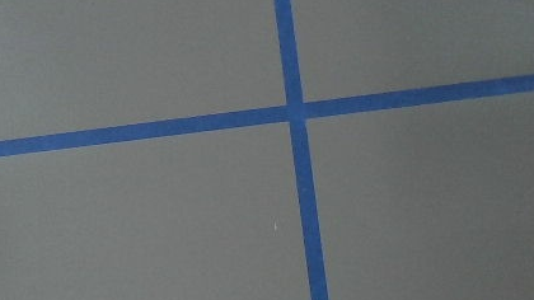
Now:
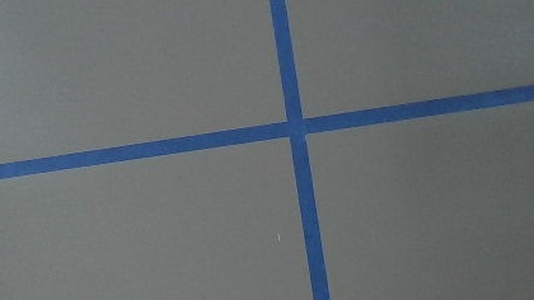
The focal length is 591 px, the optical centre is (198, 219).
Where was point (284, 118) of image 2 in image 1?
[283, 102]
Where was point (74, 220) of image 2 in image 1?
[61, 204]
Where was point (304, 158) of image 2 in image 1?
[304, 144]
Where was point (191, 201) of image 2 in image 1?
[184, 187]
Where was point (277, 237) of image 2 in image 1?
[274, 226]
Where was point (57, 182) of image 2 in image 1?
[44, 163]
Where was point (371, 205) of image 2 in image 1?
[373, 195]
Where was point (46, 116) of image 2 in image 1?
[33, 93]
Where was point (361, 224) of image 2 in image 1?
[362, 214]
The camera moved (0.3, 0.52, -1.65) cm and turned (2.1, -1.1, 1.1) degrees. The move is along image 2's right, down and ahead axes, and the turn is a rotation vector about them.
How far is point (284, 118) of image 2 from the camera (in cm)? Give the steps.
In image 1: (283, 102)
Lens distortion: small
With the camera's turn undone = (283, 102) rotated by (-2.1, 1.1, -1.1) degrees = (292, 122)
Disparity in x = 292 - 284 = 8 px, too small to triangulate
Estimated depth ≈ 37.5 cm
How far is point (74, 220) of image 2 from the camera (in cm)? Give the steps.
In image 1: (61, 204)
Lens distortion: small
With the camera's turn undone = (61, 204) rotated by (-2.1, 1.1, -1.1) degrees = (73, 228)
Disparity in y = 228 - 220 = 8 px, too small to triangulate
Estimated depth ≈ 38.2 cm
